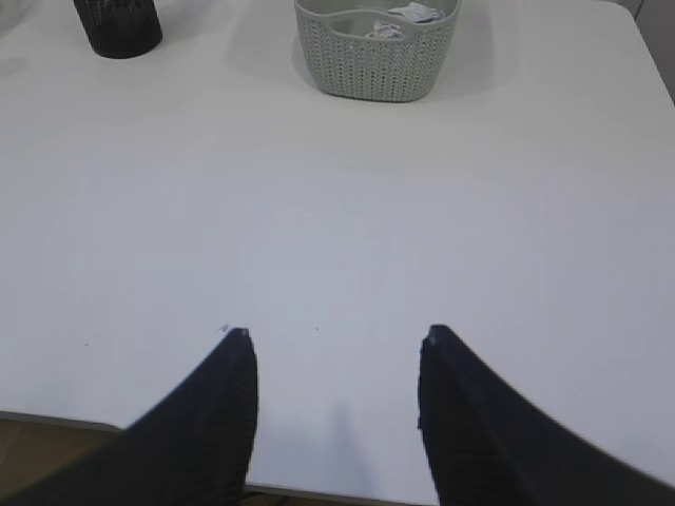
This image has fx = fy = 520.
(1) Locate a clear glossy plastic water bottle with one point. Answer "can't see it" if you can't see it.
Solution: can't see it
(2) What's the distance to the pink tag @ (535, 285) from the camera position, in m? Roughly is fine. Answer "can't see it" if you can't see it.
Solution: can't see it
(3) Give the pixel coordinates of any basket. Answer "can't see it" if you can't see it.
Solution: (377, 49)
